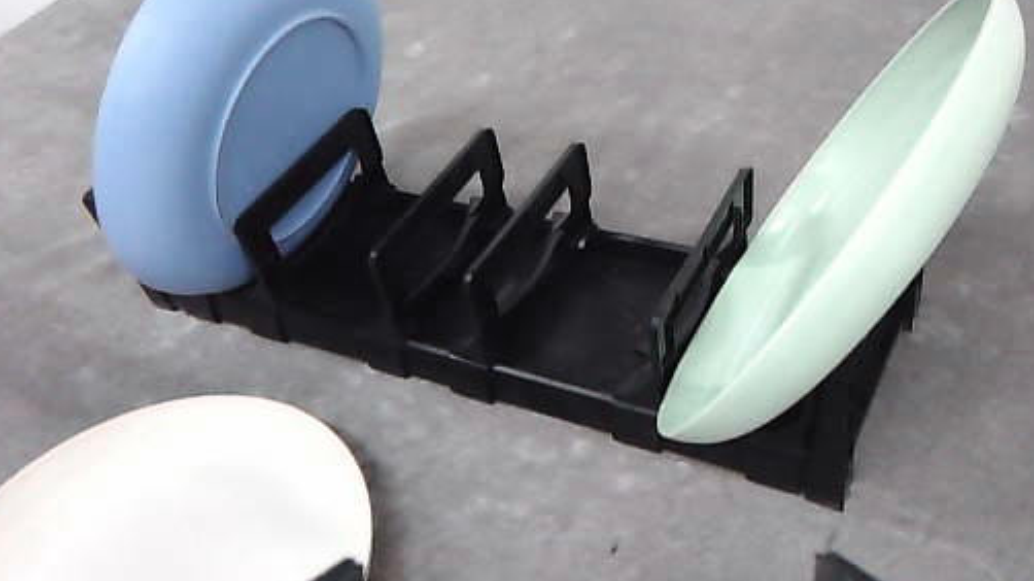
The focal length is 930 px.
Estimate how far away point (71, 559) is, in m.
0.424
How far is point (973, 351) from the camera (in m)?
0.420
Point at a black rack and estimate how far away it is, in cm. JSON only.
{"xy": [530, 305], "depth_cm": 47.2}
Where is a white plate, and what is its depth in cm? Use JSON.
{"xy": [182, 516], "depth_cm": 43.0}
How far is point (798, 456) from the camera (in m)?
0.369
